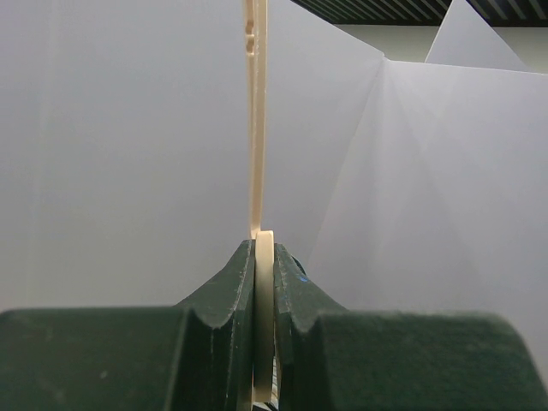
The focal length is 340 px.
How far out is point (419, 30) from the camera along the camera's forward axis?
3620 mm

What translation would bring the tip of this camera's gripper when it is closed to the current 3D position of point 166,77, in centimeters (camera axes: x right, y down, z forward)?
(-20.6, -28.8, 53.7)

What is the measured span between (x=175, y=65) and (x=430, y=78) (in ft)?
2.072

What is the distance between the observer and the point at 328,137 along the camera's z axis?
1.003m

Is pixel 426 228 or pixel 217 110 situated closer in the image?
pixel 217 110

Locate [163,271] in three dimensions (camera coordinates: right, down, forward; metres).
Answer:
(-0.267, 0.163, 0.866)

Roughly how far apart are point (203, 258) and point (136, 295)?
0.193 metres

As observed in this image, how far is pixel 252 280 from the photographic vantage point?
11.0 centimetres

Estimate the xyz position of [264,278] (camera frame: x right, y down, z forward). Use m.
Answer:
(-0.001, 0.024, 0.113)

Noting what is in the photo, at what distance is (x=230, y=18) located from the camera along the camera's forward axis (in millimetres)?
711

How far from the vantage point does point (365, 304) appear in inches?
39.37

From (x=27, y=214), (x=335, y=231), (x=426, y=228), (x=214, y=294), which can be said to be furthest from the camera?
(x=335, y=231)

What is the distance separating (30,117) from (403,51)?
404.8 cm

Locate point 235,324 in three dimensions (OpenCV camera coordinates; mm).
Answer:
(-7, 24, 70)

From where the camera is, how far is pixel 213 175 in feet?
2.760

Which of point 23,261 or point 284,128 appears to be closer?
point 23,261

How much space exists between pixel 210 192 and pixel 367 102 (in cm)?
55.5

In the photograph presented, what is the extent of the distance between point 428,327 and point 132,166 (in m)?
0.756

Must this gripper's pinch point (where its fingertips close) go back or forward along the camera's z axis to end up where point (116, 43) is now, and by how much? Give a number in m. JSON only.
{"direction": "forward", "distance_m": 0.464}

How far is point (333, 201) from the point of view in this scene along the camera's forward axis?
1.105m

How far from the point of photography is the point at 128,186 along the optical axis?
72.8 cm

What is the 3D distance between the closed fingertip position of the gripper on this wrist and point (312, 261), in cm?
105.0

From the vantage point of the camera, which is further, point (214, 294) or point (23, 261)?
point (23, 261)

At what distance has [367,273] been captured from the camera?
39.09 inches

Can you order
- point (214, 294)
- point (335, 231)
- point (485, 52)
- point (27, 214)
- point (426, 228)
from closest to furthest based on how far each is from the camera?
point (214, 294) < point (27, 214) < point (426, 228) < point (335, 231) < point (485, 52)

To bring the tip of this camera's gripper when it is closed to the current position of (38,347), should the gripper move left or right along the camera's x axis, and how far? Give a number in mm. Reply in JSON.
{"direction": "left", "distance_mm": 20}

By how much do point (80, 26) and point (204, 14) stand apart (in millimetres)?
236
